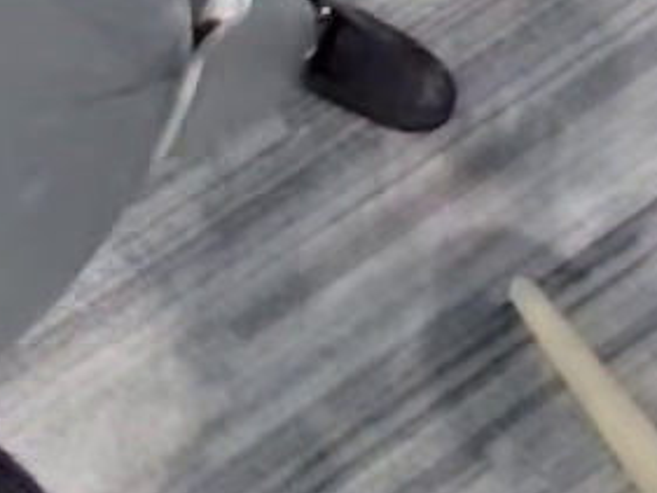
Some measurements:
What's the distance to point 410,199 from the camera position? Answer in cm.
62.0 cm.

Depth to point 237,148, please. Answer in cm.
I'd say 61.7 cm.

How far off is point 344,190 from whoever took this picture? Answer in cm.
I'd say 62.0 cm.

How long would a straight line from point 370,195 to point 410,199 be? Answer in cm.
About 3.5 cm, straight-line.

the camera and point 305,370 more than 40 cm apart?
Yes

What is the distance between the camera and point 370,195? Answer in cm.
62.0 cm, roughly.

